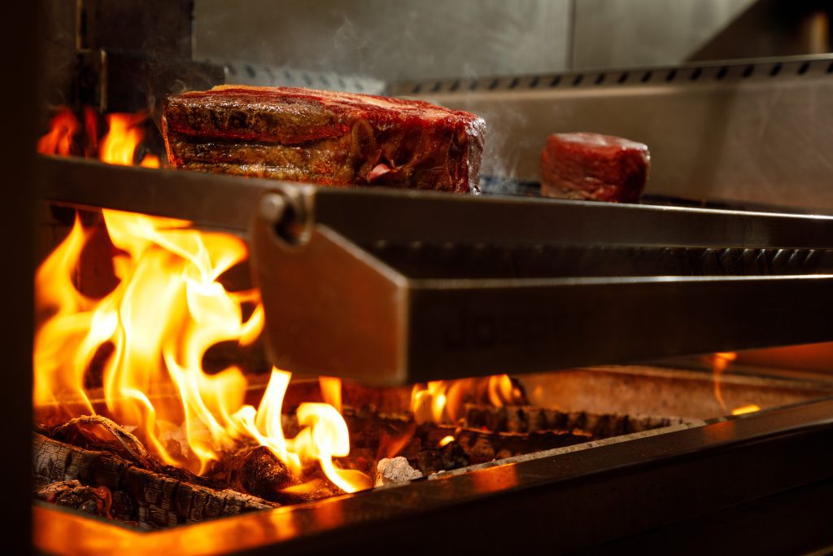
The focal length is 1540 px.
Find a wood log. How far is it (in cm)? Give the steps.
Pixel: (137, 487)
Edges: (32, 458), (277, 505)
Size in pixels = √((277 - 32)² + (505 - 458)²) = 249 px
True size ≈ 17.1 cm
Depth = focal length · true size / size in pixels = 1540 · 17.1 / 249 = 105.8 cm
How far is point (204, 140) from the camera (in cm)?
109.4
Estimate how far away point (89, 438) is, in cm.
114.8
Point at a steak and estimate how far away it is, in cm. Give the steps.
Pixel: (324, 137)
Edges: (163, 125), (480, 150)
Size in pixels = √((480 - 163)² + (150 - 125)²) = 318 px
True size ≈ 22.6 cm
Depth = focal length · true size / size in pixels = 1540 · 22.6 / 318 = 109.4 cm
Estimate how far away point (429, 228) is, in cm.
83.5
